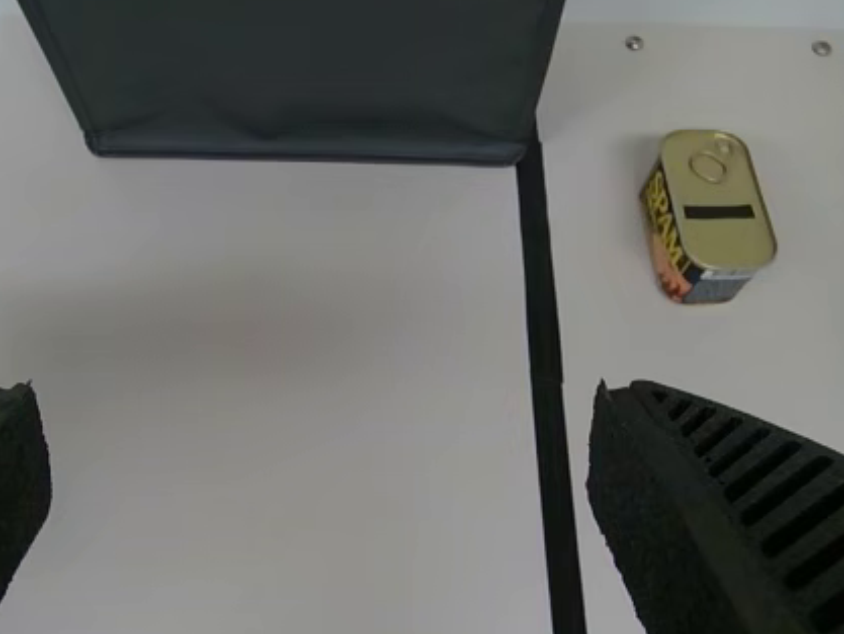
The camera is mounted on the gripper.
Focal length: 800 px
Say the depth of the small gold-lidded rectangular tin. Report lengths in centimeters.
Answer:
about 46.5 cm
How much distance separates the camera from the black strip seen at column 539, row 260? Report lengths in centimeters.
Answer:
about 50.1 cm
If you measured the small gold-lidded rectangular tin with a tape, what would you get along its longest side? Report lengths in centimeters.
Answer:
about 10.6 cm
